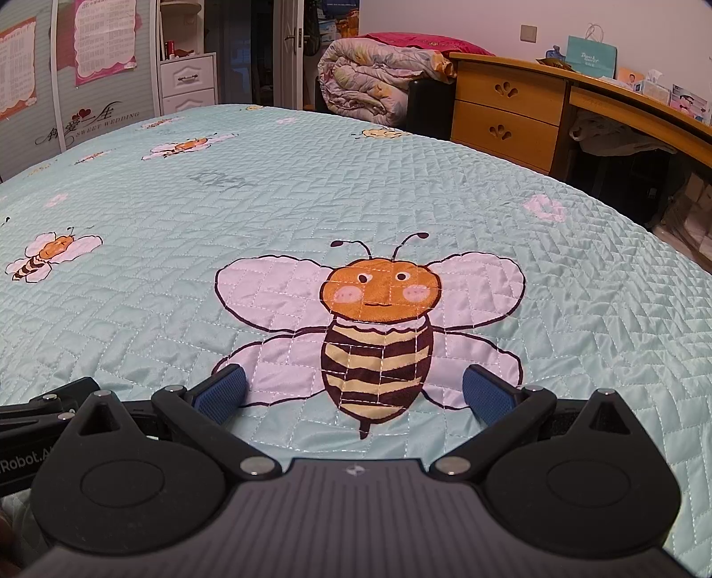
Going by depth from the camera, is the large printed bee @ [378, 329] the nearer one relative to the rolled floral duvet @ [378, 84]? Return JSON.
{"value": true}
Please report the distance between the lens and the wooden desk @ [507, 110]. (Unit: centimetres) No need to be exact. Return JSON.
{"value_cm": 88}
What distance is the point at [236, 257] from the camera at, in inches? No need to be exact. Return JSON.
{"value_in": 8}
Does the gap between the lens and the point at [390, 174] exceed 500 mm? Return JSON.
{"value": false}
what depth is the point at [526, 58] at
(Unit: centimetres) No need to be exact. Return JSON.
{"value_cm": 111}
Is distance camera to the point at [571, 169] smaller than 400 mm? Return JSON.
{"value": false}
